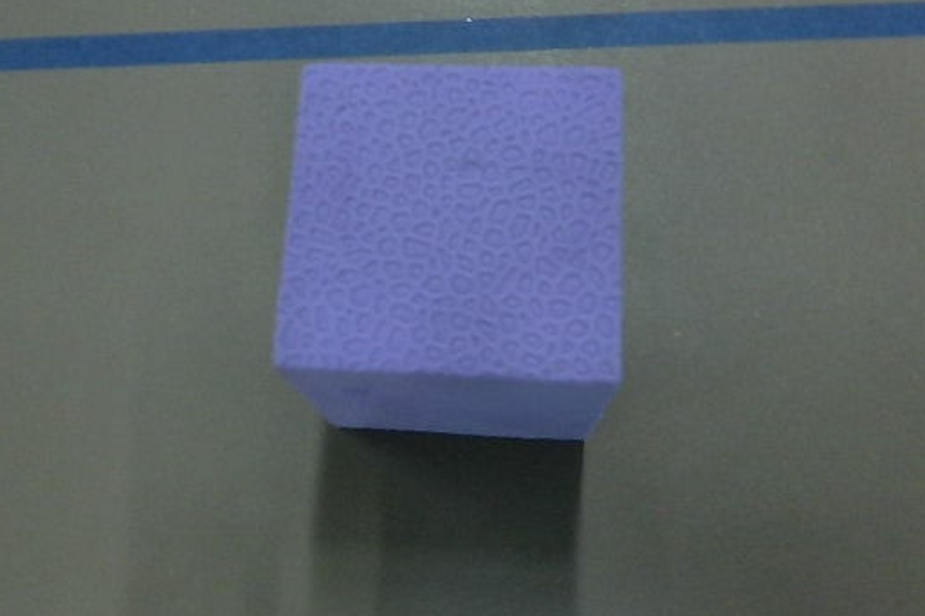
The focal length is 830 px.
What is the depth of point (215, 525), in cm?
19.9
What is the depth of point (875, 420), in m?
0.19
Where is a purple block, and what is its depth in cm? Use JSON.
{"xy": [453, 287], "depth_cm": 14.5}
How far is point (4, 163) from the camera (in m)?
0.23
